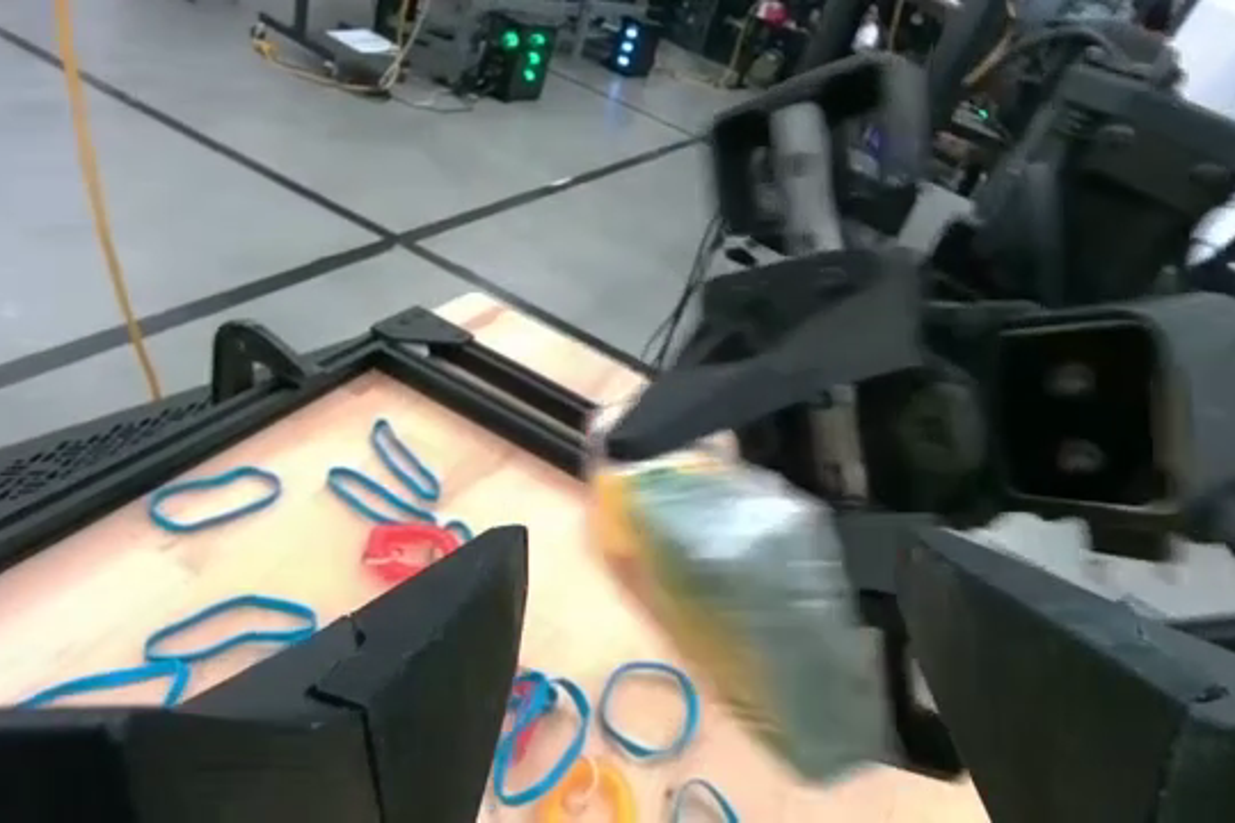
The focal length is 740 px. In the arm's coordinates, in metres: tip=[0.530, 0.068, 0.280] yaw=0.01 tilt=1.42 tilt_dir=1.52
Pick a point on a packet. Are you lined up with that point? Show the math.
Packet: pixel (744, 581)
Spot straight below the gripper: (708, 560)
Error right in the image: about 0.007 m
Error up in the image: about 0.000 m
Image right, in the arm's axes = (cos(yaw), sin(yaw)) = (cos(0.01), sin(0.01)) = (1.000, 0.010)
Image up, in the arm's axes = (-sin(yaw), cos(yaw)) = (-0.010, 1.000)
Move = error right * image right + error up * image up = 0.007 * (1.000, 0.010) + 0.000 * (-0.010, 1.000) = (0.007, 0.000) m
Target = tip + move = (0.530, 0.068) + (0.007, 0.000) = (0.537, 0.068) m
Length of the move = sqrt(0.007^2 + 0.000^2) = 0.007 m
Lined up (within 0.02 m)? 0.007 < 0.02, so yes
